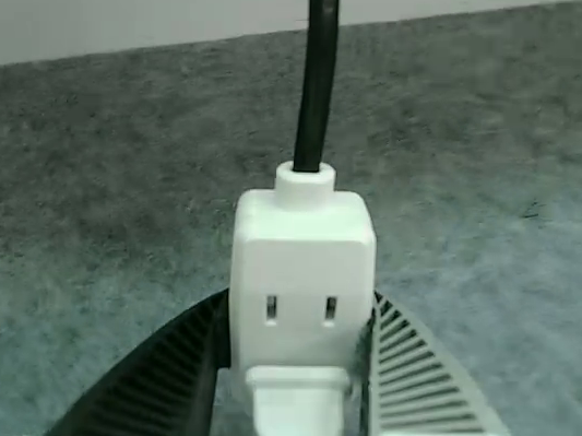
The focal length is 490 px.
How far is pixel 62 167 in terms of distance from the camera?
0.19m

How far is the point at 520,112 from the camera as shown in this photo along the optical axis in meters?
0.23

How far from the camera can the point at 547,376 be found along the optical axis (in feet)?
0.55

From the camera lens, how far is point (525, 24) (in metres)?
0.26

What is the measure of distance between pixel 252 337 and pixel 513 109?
179mm

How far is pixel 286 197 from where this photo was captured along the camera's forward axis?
4.24 inches

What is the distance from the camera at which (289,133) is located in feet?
0.69

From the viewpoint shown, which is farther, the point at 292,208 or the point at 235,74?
the point at 235,74

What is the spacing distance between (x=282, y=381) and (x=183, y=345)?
0.02m

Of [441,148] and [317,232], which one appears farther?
[441,148]

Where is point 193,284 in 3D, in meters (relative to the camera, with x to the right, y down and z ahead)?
(-0.034, 0.024, 0.173)

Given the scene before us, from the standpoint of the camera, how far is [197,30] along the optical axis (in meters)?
0.23

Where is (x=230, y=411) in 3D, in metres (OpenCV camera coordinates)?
(-0.019, 0.060, 0.153)

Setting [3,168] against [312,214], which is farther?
[3,168]

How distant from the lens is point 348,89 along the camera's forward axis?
22.7 centimetres

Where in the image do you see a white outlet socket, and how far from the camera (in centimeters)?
(304, 247), 10.2 centimeters

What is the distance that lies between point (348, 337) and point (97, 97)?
0.16 metres

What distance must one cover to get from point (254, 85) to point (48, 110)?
8.8 cm
